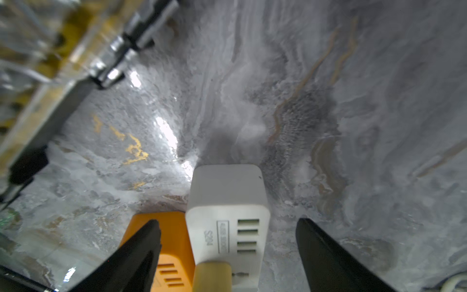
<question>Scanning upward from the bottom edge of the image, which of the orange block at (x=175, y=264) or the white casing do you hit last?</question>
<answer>The white casing</answer>
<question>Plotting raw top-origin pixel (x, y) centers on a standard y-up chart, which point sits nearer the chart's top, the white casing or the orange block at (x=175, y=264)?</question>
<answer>The orange block</answer>
